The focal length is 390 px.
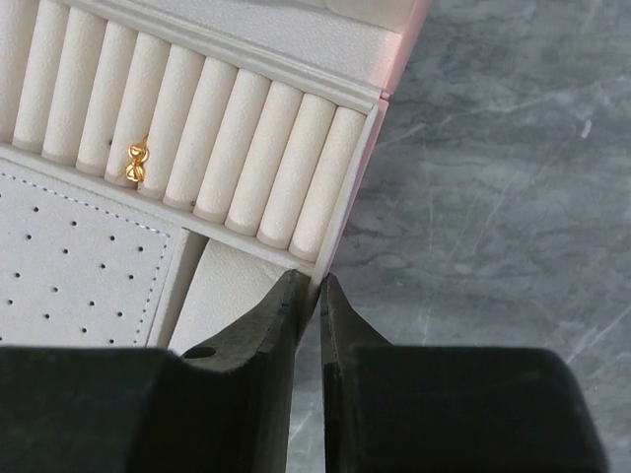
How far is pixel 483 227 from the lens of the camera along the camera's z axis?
0.691 feet

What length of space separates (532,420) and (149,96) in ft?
0.499

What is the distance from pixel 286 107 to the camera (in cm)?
13.7

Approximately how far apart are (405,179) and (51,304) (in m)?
0.174

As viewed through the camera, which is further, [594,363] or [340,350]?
[594,363]

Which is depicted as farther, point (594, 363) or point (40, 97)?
point (594, 363)

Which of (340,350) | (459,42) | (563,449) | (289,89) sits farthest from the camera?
(459,42)

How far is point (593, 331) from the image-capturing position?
0.214 m

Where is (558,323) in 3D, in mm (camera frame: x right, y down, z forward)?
(132, 50, 215)

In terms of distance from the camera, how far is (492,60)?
197mm

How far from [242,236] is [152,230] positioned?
0.114 ft

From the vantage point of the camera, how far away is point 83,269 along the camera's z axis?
0.496ft

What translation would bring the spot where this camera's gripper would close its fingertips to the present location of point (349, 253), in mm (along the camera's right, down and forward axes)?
(20, -8, 70)

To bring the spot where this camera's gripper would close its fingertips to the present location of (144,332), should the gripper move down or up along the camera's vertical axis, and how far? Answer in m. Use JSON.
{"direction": "down", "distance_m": 0.020}

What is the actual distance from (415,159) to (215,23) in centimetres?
12.1

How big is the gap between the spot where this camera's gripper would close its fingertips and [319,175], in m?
0.041

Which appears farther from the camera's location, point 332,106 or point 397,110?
point 397,110

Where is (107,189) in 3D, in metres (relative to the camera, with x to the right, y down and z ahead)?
(-0.081, -0.017, 0.145)

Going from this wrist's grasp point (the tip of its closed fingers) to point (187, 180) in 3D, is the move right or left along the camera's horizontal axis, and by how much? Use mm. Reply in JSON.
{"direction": "left", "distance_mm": 45}

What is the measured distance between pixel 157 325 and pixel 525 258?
7.36 inches

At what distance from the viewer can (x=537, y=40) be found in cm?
19.4

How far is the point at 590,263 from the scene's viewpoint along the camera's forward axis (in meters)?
0.209

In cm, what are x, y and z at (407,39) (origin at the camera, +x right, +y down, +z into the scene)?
(2.9, -6.6, 13.0)

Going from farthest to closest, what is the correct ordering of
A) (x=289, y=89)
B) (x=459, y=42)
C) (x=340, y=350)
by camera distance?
(x=459, y=42)
(x=289, y=89)
(x=340, y=350)

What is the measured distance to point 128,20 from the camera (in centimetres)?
13.4

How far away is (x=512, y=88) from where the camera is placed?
0.199m

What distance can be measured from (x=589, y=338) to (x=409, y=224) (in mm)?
120
